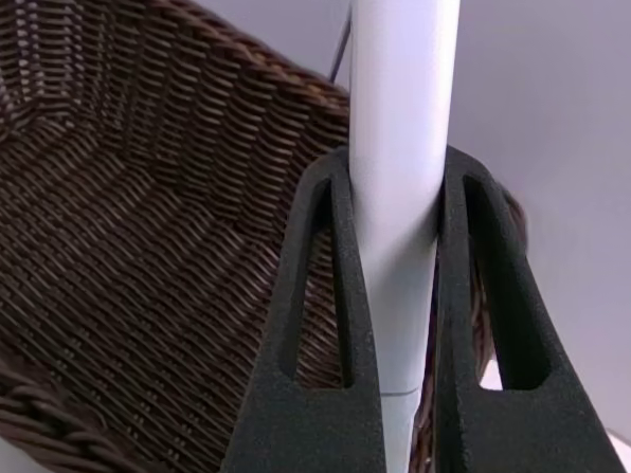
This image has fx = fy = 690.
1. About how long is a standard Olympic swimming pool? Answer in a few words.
50 metres long
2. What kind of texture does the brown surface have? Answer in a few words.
A woven wicker texture
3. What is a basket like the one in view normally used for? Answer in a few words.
Holding or storing things
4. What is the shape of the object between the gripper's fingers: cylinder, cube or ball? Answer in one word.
Cylinder
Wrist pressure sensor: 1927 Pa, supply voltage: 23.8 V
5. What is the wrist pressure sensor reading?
The wrist pressure sensor reads 1927 Pa.
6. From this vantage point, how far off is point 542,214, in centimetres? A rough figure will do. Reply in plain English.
From the lens, point 542,214 is about 31 cm away.
